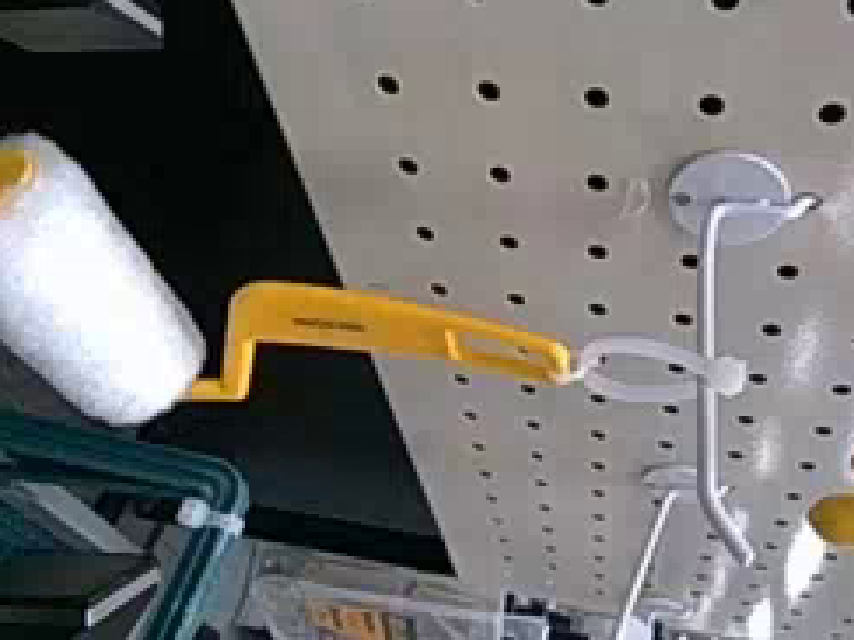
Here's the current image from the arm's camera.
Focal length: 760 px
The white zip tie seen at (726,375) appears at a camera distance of 0.174 m.
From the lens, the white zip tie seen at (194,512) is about 0.232 m away.
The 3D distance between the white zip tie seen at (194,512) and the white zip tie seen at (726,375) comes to 0.165 m.
